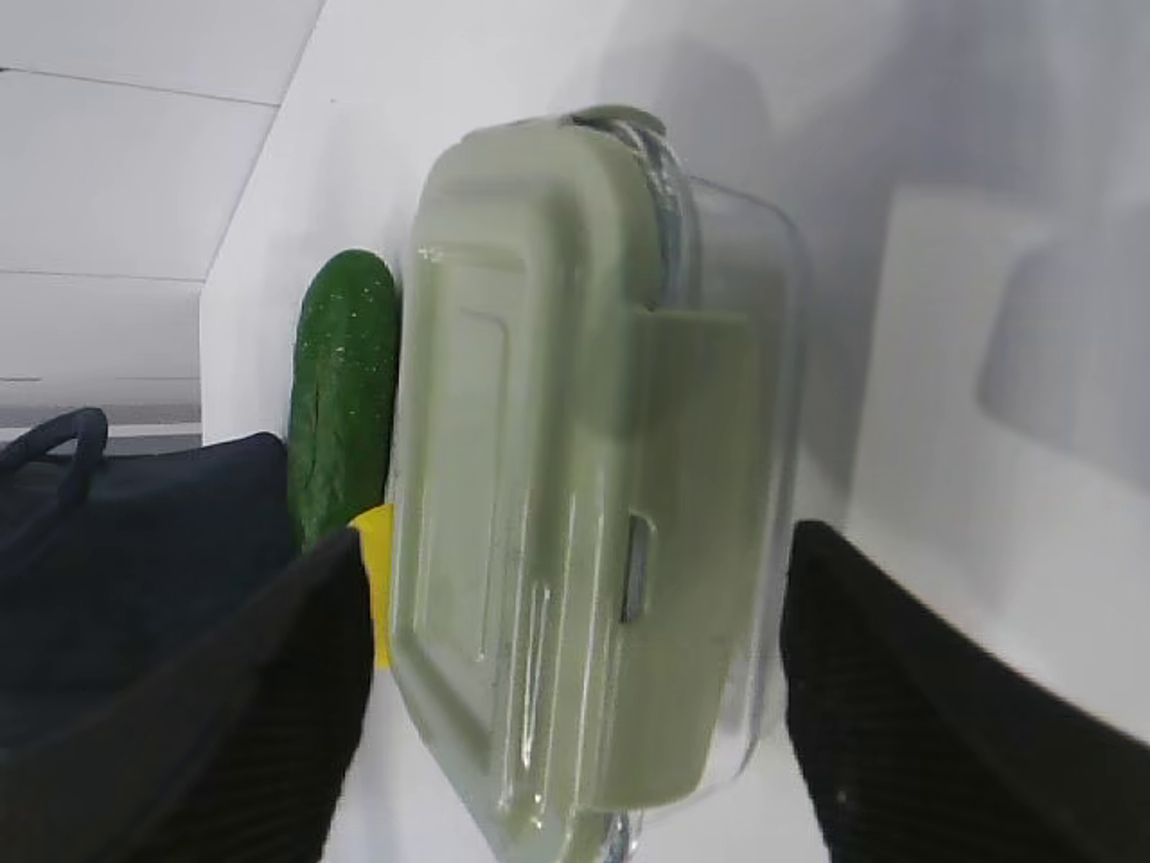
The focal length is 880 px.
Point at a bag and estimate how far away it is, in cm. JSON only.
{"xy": [128, 576], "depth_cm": 44.1}
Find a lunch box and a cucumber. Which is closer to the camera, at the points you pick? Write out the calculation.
Lunch box: at (575, 450), depth: about 14.6 cm
Cucumber: at (344, 405), depth: about 38.6 cm
Depths: 14.6 < 38.6
Answer: lunch box
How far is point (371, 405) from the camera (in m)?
0.39
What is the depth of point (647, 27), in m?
0.23
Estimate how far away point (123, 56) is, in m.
0.57
